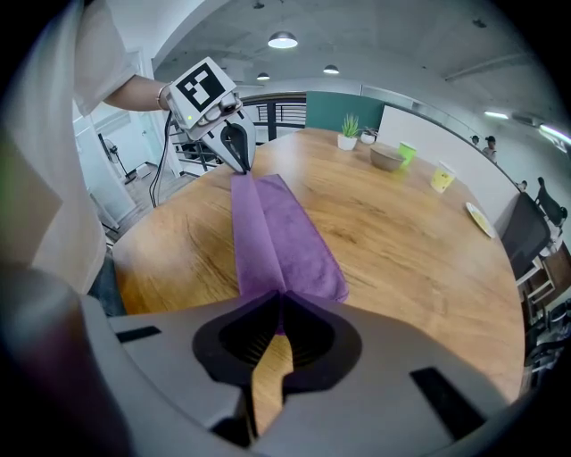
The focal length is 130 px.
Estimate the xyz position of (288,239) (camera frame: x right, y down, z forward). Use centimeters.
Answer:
(0.6, 1.9, 17.7)

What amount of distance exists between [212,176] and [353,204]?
33.8cm

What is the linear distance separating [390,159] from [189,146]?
3880mm

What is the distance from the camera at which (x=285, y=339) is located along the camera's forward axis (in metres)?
0.106

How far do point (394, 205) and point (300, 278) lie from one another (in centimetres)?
24.0

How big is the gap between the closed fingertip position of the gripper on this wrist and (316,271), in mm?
59

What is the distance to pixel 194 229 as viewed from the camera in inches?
7.73

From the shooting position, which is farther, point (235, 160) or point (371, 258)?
point (235, 160)

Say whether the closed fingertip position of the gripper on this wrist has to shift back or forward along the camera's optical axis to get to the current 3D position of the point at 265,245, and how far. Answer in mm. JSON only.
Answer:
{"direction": "forward", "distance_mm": 42}

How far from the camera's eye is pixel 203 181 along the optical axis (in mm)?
301

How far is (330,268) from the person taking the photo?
14.8 centimetres

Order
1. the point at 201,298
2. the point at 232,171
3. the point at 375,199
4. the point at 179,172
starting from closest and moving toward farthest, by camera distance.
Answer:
the point at 201,298 < the point at 375,199 < the point at 232,171 < the point at 179,172

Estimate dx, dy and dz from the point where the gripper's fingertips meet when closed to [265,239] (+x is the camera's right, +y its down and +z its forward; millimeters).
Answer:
(-15, -37, 47)

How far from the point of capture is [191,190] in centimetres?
27.8

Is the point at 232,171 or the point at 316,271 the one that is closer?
the point at 316,271

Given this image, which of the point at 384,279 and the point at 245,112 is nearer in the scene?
the point at 384,279

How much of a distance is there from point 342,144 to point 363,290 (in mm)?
479

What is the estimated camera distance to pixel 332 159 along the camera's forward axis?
1.189 ft

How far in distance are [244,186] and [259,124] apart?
1.105 m

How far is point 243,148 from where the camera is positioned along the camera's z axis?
0.770 ft

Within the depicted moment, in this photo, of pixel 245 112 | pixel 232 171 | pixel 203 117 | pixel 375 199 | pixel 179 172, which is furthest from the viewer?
pixel 179 172

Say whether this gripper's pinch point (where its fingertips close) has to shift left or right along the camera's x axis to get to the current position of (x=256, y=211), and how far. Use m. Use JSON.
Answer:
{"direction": "left", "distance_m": 0.031}

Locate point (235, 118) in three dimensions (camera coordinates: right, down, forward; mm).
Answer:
(-85, -186, 188)

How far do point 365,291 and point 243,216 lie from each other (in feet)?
0.586

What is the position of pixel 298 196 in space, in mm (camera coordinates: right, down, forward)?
(26, -52, 241)

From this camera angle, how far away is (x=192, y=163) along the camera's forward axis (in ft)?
7.469

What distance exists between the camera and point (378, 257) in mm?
155
